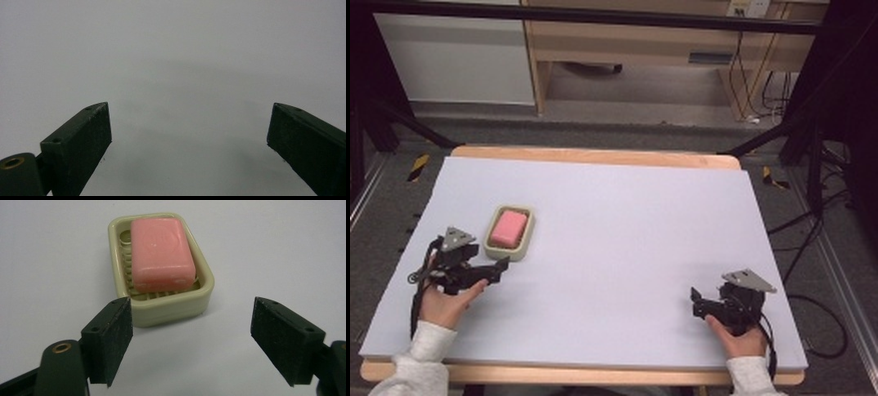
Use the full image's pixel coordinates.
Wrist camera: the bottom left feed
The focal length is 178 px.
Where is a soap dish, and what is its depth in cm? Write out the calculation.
Position in the image: (174, 309)
Edges: (113, 275), (203, 258)
Size in the image = √((203 − 113)² + (275 − 258)²) = 92 px
Physical size ≈ 8.4 cm
Depth = focal length × physical size ÷ size in the image = 178 × 8.4 ÷ 92 = 16.3 cm
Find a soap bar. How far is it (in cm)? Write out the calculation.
Position in the image: (161, 253)
Edges: (132, 255), (191, 253)
Size in the image = √((191 − 132)² + (255 − 253)²) = 59 px
Physical size ≈ 5.1 cm
Depth = focal length × physical size ÷ size in the image = 178 × 5.1 ÷ 59 = 15.4 cm
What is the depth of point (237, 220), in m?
0.26
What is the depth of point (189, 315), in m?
0.16
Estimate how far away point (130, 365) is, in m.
0.14
